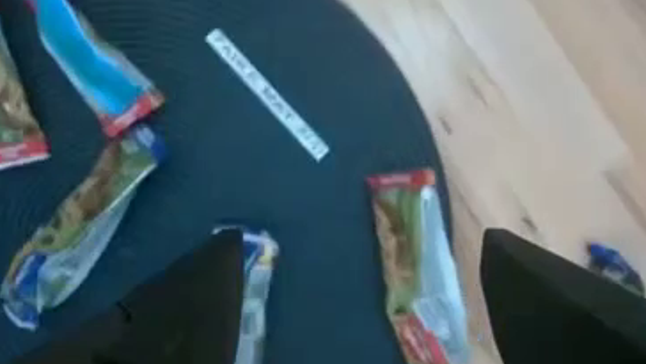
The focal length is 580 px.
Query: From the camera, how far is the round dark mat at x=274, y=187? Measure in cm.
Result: Depth: 33.8 cm.
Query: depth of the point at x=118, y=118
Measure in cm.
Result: Depth: 32.6 cm.
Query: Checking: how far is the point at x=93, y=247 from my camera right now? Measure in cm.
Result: It's about 31.4 cm away.
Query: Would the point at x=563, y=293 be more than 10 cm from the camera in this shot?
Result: no
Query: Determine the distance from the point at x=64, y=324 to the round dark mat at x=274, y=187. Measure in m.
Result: I'd say 0.149 m.
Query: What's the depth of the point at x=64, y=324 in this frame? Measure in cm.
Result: It's roughly 34.0 cm from the lens.
